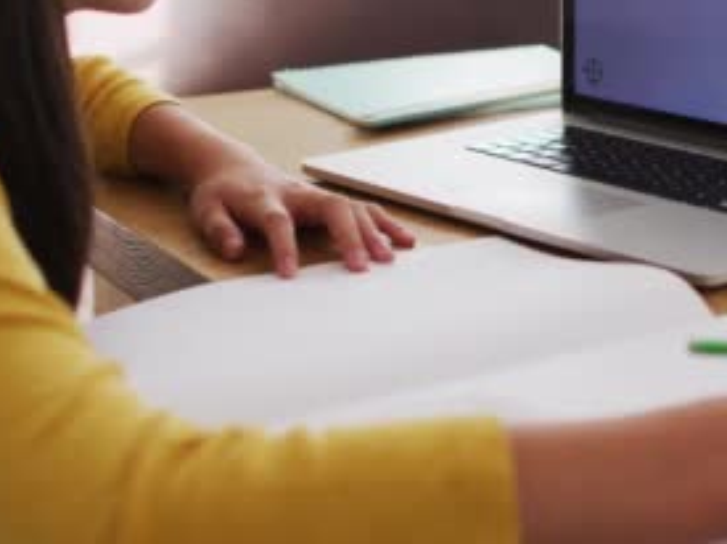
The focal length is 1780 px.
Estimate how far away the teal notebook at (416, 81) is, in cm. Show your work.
Endpoints: (273, 87), (560, 58)
True span ≈ 21.5 cm
Apparent span = √((560 − 273)² + (87 − 58)²) = 288 px
Depth = focal length × true span / apparent span = 1780 × 21.5 / 288 = 132.9 cm
